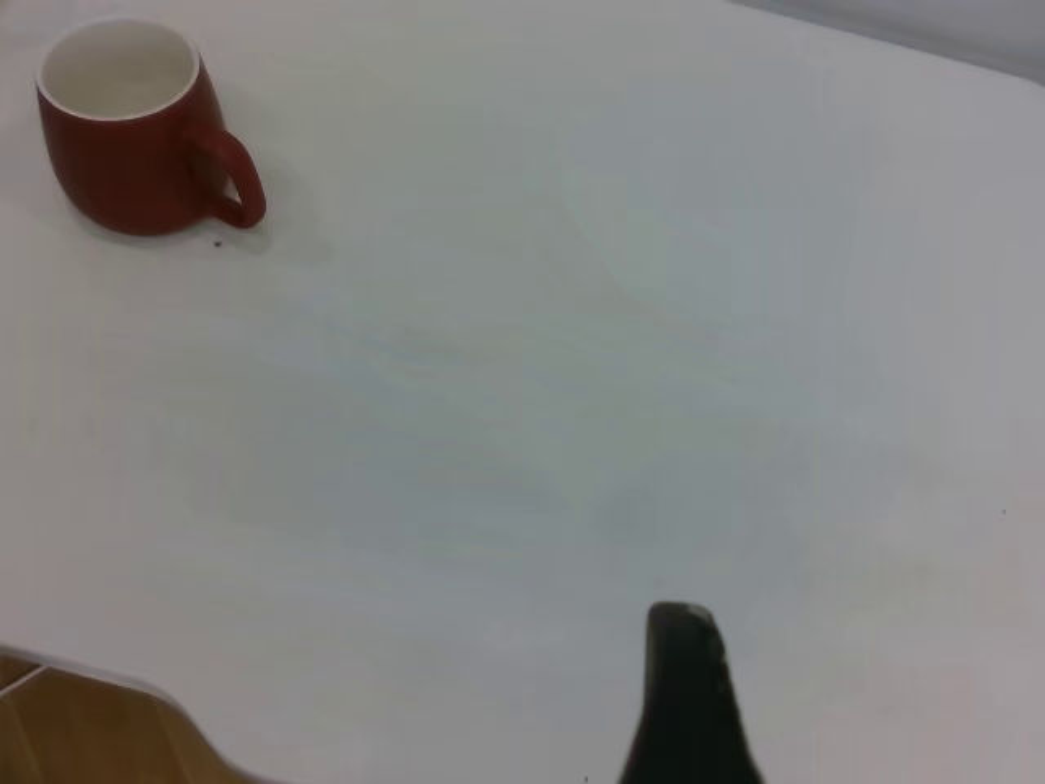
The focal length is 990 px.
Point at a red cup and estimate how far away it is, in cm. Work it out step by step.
Location: (133, 155)
Edge pixels: (57, 180), (217, 101)
Apparent size = √((217 - 57)² + (180 - 101)²) = 178 px
Real size ≈ 9.5 cm
Depth = focal length · real size / apparent size = 990 · 9.5 / 178 = 52.8 cm
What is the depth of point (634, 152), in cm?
63.7
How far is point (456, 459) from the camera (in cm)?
51.4
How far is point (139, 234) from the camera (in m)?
0.561
